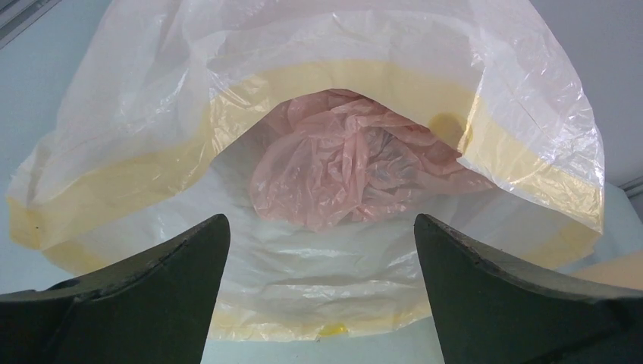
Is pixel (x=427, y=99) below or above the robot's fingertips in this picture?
above
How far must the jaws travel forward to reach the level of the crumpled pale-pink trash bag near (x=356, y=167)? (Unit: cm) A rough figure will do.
13
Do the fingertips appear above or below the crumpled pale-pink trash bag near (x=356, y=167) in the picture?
below
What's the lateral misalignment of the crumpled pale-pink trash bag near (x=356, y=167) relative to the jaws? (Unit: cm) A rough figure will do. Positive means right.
+3
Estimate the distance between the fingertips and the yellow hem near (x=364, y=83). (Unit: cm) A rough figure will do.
8
